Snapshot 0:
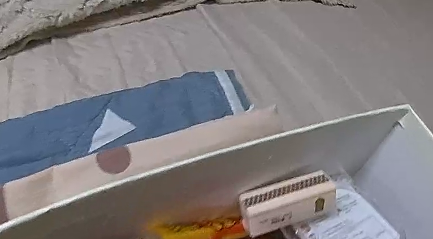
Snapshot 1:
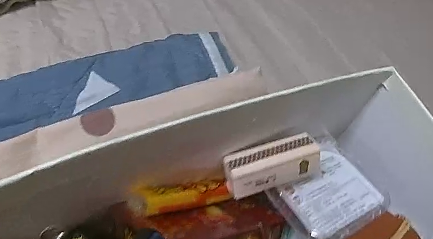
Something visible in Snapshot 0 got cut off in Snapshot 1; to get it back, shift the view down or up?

up

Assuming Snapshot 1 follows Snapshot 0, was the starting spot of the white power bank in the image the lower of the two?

yes

